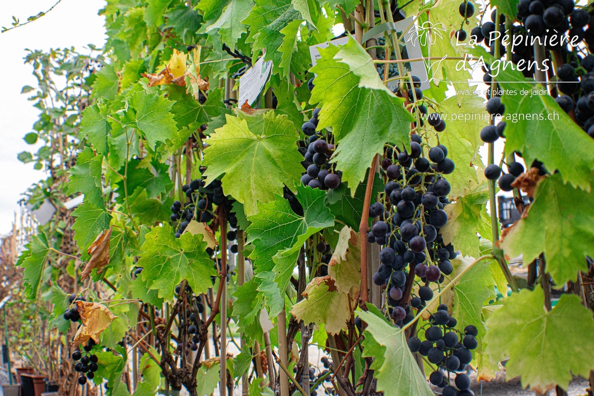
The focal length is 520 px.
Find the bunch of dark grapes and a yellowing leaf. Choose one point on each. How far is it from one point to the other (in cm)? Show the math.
Bunch of dark grapes: at (412, 225), depth: about 43.6 cm
Yellowing leaf: at (346, 262), depth: about 51.5 cm
Offset across the image: about 6.2 cm
Depth offset = 51.5 - 43.6 = 7.9 cm
Distance = sqrt(offset across the image^2 + depth offset^2) = sqrt(6.2^2 + 7.9^2) = 10.0 cm
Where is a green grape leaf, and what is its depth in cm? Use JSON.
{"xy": [356, 108], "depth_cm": 45.2}
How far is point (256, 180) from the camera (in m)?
0.60
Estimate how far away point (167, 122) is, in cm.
76.5
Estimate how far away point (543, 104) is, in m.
0.36
